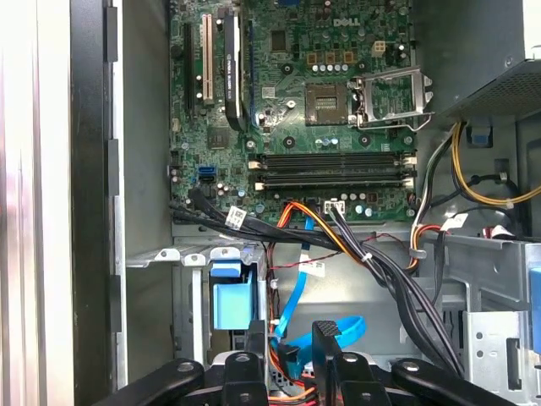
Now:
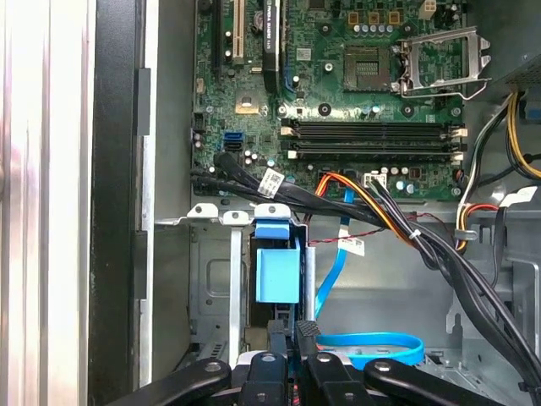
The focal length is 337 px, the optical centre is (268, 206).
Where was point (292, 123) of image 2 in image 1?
[259, 158]
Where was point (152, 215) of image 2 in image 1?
[124, 261]
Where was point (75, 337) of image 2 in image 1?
[71, 357]
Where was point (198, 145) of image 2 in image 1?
[175, 179]
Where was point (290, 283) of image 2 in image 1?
[243, 313]
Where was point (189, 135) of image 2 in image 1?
[167, 171]
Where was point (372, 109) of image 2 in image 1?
[331, 141]
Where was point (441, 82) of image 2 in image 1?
[392, 115]
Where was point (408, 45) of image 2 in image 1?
[362, 81]
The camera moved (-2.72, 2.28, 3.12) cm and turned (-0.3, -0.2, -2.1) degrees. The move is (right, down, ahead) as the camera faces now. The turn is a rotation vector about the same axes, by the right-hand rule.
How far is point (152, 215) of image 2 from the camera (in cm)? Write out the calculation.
Match in image 1: (124, 261)
Lens distortion: small
With the camera's turn undone = (124, 261) rotated by (0.3, 0.2, 2.1) degrees = (124, 254)
Disparity in y = 254 - 215 = 39 px
Pixels from centre = 254 - 206 = 48 px
Depth = (focal length * move down - pixels from centre * move ahead) / disparity = (337 * 2.28 - 48 * 3.12) / 39 = (768.36 - 149.76) / 39 = 618.6 / 39 = 15.9 cm
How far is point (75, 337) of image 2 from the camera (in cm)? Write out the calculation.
Match in image 1: (71, 357)
Lens distortion: small
With the camera's turn undone = (71, 357) rotated by (0.3, 0.2, 2.1) degrees = (68, 347)
Disparity in y = 347 - 337 = 10 px
Pixels from centre = 347 - 206 = 141 px
Depth = (focal length * move down - pixels from centre * move ahead) / disparity = (337 * 2.28 - 141 * 3.12) / 10 = (768.36 - 439.92) / 10 = 328.44 / 10 = 32.8 cm
